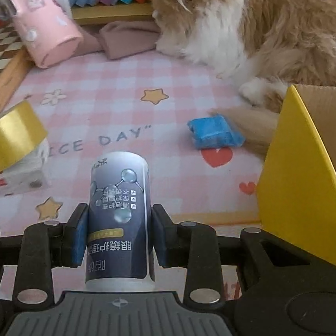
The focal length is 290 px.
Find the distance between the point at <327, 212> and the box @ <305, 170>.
about 37 millimetres

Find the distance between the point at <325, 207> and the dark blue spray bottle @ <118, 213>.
about 107 millimetres

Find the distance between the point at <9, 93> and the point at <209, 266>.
about 414 millimetres

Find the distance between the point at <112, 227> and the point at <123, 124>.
about 238 millimetres

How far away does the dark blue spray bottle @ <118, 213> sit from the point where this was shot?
about 123 millimetres

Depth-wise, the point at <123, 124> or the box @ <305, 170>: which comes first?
the box @ <305, 170>

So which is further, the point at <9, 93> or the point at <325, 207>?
the point at <9, 93>

